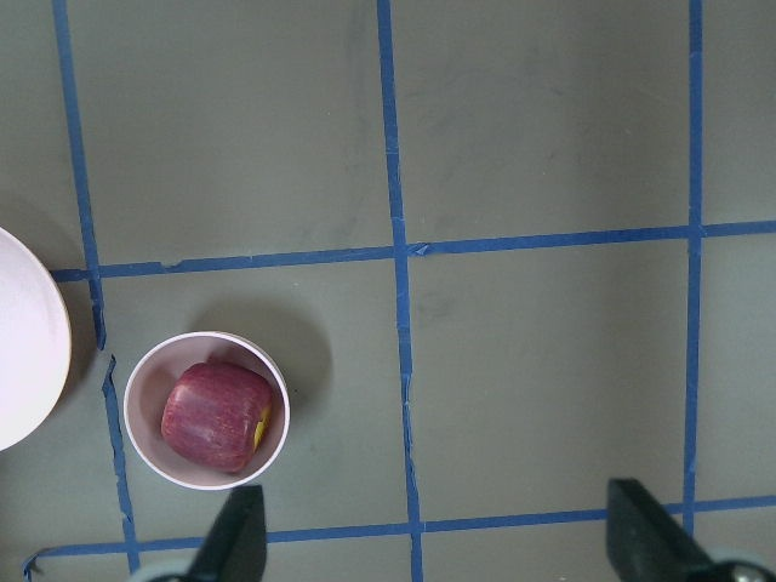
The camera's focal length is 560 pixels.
[request] The apple less wide than 4.6 cm?
[reply] No
[request] Can you tell how far the apple is from the camera? Roughly is fine.
[reply] 39 cm
